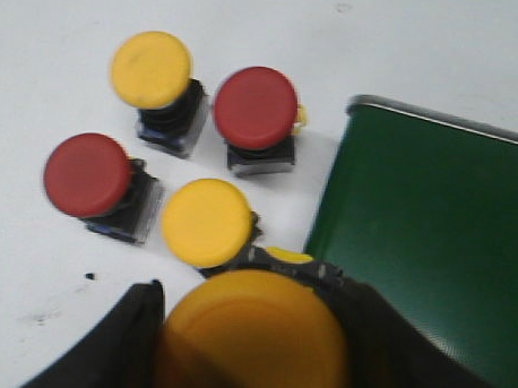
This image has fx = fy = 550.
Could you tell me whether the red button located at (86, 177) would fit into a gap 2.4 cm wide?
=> no
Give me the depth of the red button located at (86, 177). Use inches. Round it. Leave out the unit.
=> 10
